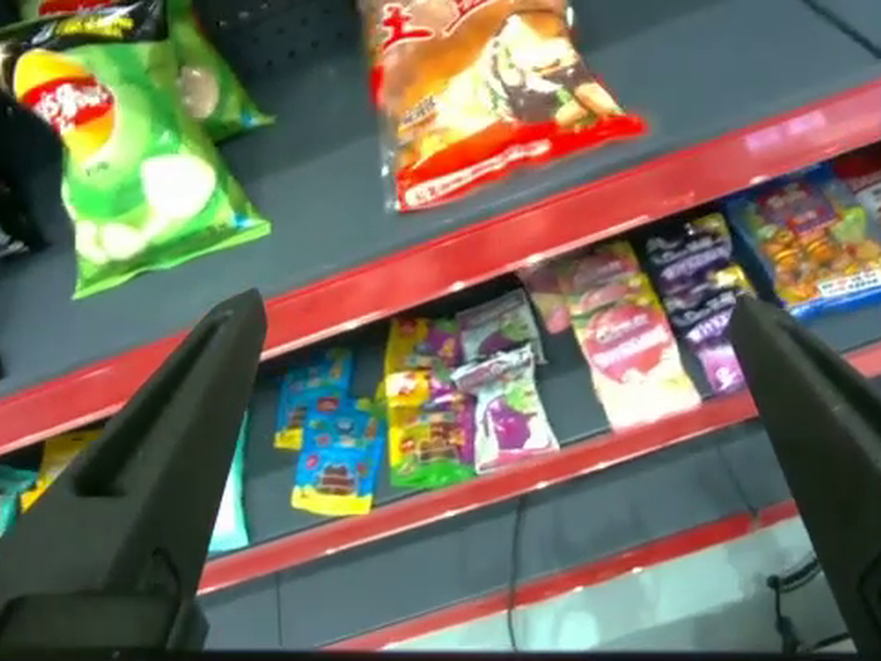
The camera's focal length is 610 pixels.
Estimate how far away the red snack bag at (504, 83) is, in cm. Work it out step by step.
True size ≈ 14.7 cm
Edge pixels: (379, 106), (587, 68)
Size in the image = √((587 − 379)² + (106 − 68)²) = 211 px
Distance = focal length × true size / size in the image = 610 × 14.7 / 211 = 42.5 cm
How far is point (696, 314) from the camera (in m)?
0.787
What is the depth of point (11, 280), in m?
0.535
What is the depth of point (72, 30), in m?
0.416
